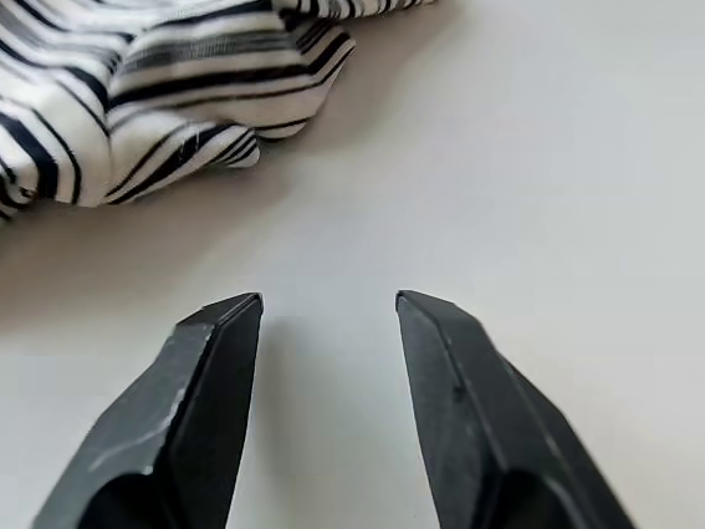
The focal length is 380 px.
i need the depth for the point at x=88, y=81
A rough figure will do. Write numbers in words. Eleven centimetres.
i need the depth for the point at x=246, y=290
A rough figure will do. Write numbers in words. Eleven centimetres.
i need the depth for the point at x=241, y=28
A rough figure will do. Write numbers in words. Twelve centimetres.
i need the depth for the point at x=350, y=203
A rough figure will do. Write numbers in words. Thirteen centimetres.
